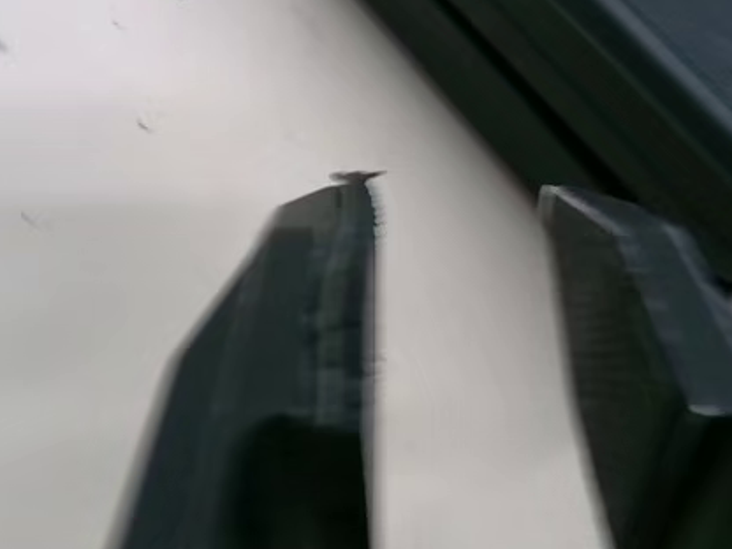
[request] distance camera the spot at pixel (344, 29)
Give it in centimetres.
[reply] 23.5 cm
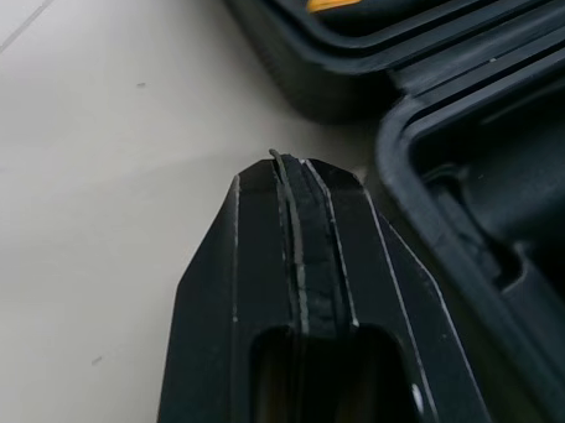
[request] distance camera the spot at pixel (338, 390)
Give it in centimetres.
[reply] 6.1 cm
